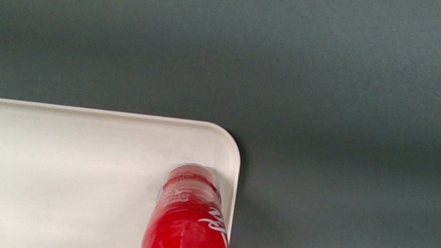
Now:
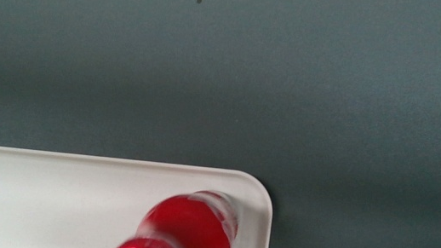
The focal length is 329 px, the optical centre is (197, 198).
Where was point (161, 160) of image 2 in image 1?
[136, 113]
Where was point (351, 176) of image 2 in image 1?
[316, 130]
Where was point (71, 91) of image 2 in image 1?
[44, 42]
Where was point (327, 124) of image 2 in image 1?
[295, 79]
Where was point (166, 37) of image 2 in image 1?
out of view
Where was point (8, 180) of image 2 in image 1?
out of view
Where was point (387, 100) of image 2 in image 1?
[353, 57]
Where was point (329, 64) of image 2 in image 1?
[300, 19]
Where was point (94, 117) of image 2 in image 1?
[68, 69]
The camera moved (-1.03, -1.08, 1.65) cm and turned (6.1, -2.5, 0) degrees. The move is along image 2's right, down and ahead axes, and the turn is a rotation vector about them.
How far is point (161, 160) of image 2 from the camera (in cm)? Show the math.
Match in image 1: (136, 113)
Lens distortion: small
With the camera's turn undone = (136, 113) rotated by (-6.1, 2.5, 0) degrees = (152, 150)
Disparity in y = 150 − 160 = -10 px
Pixels from centre = 150 − 198 = -48 px
Depth = (focal length × move down − pixels from centre × move ahead) ÷ disparity = (329 × (-1.08) − (-48) × 1.65) ÷ (-10) = (-355.32 − (-79.2)) ÷ (-10) = -276.12 ÷ (-10) = 27.6 cm
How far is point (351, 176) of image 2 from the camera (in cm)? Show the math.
Match in image 1: (316, 130)
Lens distortion: small
With the camera's turn undone = (316, 130) rotated by (-6.1, 2.5, 0) degrees = (330, 165)
Disparity in x = 330 − 351 = -21 px
Pixels from centre = 330 − 197 = 133 px
Depth = (focal length × move right − pixels from centre × move ahead) ÷ disparity = (329 × (-1.03) − 133 × 1.65) ÷ (-21) = (-338.87 − 219.45) ÷ (-21) = -558.32 ÷ (-21) = 26.6 cm
